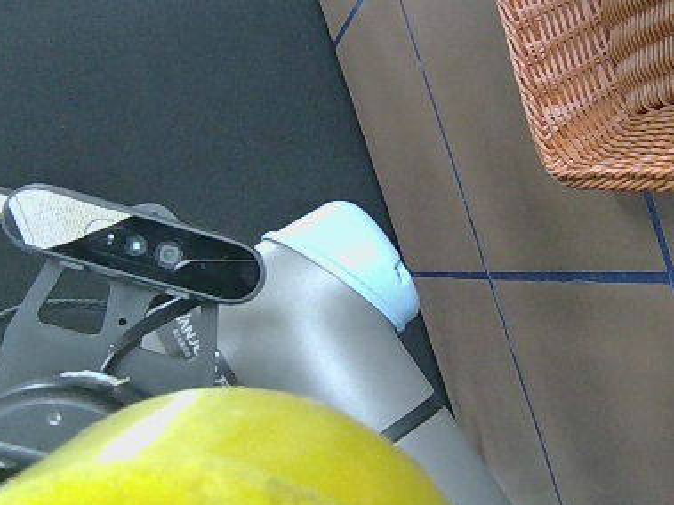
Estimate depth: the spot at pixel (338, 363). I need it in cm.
41.0 centimeters.
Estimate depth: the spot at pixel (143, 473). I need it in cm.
Depth: 9.9 centimeters.
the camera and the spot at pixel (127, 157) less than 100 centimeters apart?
No
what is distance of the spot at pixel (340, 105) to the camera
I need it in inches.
54.1 inches or so.
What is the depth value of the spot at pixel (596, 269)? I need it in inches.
It's about 27.5 inches away.
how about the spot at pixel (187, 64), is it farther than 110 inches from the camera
No
